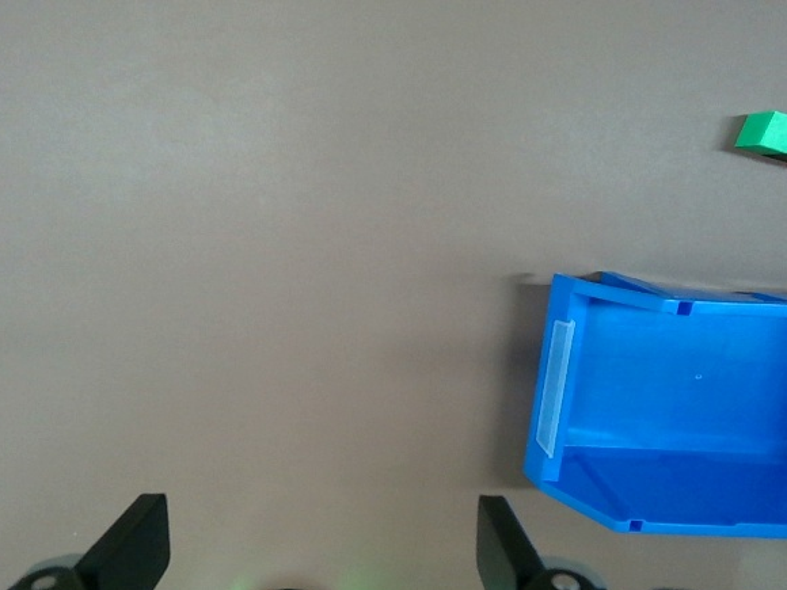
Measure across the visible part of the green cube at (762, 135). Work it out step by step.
Real size ≈ 4.4 cm
Edge pixels: (758, 155), (767, 111)
Size in pixels = sqrt((767 - 758)^2 + (155 - 111)^2) = 45 px
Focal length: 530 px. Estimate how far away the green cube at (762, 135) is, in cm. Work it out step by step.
Depth = focal length * real size / size in pixels = 530 * 4.4 / 45 = 51.8 cm
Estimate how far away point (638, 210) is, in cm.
58.1
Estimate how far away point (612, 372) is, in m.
0.626
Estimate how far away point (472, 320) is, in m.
0.615
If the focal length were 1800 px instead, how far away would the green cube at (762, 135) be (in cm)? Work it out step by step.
Depth = focal length * real size / size in pixels = 1800 * 4.4 / 45 = 176.0 cm
